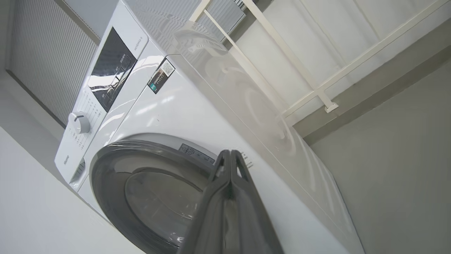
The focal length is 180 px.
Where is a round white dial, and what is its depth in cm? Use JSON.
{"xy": [79, 122], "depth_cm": 41.0}
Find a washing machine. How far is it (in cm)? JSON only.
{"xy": [197, 116], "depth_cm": 32.4}
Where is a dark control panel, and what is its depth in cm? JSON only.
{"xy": [111, 71], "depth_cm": 35.3}
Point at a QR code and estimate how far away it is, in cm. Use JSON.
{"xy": [167, 68], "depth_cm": 30.7}
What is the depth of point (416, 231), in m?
0.404
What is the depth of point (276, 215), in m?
0.370
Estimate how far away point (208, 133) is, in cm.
33.0
